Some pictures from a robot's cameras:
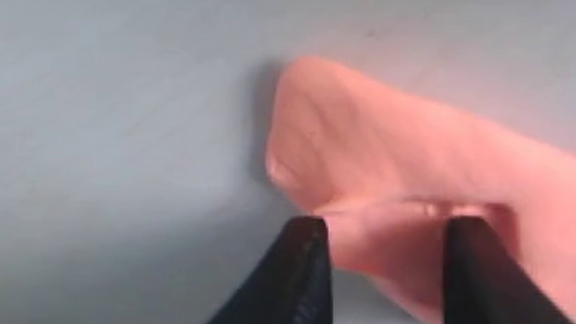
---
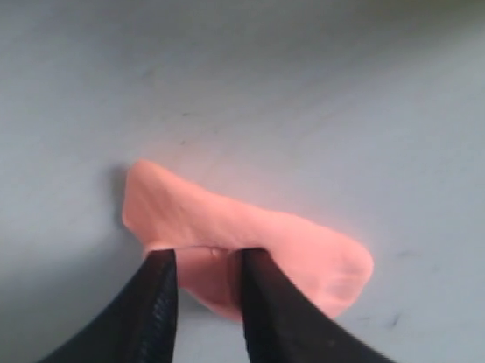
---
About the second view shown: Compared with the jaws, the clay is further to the left in the image.
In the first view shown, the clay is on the right.
